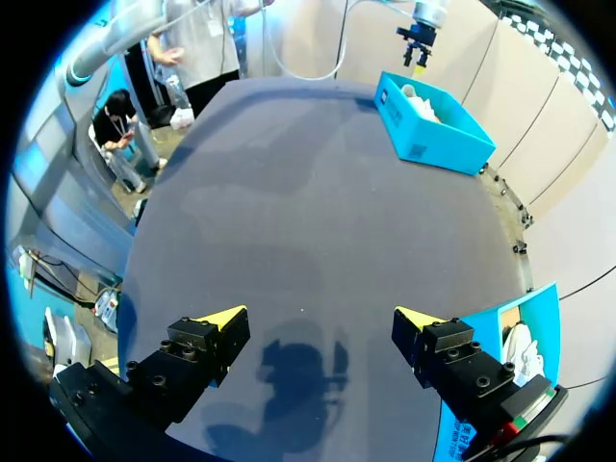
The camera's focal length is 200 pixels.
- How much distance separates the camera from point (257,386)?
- Approximately 23.5 cm
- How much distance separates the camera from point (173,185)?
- Approximately 38.6 cm
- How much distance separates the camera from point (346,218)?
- Approximately 38.1 cm
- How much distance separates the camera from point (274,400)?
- Approximately 22.7 cm
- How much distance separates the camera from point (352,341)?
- Approximately 28.3 cm
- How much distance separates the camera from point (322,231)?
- Approximately 36.5 cm
